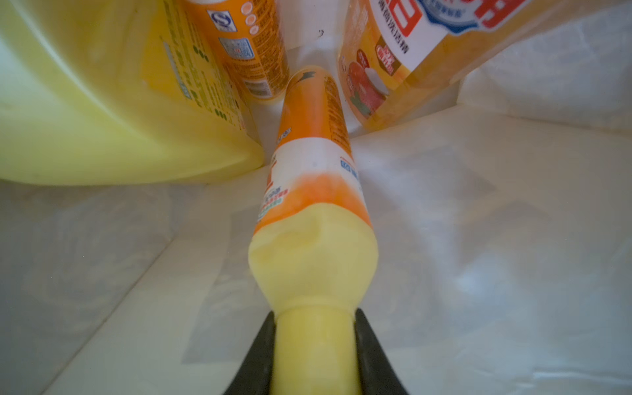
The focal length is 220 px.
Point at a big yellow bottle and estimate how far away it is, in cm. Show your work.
Location: (321, 202)
Edge pixels: (255, 230), (372, 230)
Size in pixels = 372 - 255 = 117 px
True size: about 5.1 cm
Distance = focal length * true size / size in pixels = 220 * 5.1 / 117 = 9.6 cm
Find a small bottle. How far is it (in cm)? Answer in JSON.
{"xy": [240, 26], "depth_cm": 14.1}
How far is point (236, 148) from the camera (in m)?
0.160
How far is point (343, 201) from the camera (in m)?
0.094
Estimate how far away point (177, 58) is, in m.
0.108
